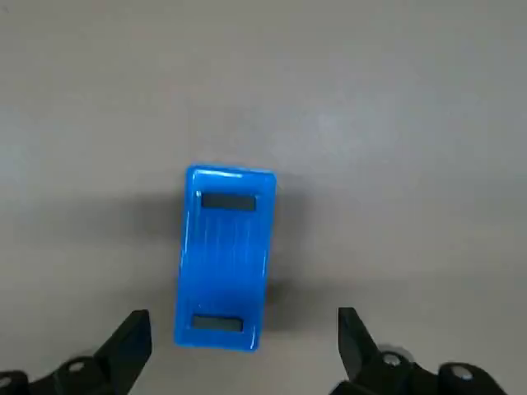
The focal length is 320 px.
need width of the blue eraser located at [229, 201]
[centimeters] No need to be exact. About 5 cm.
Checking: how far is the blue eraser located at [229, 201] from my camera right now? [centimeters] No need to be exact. About 18 cm.
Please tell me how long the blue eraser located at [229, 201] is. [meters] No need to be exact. About 0.11 m.
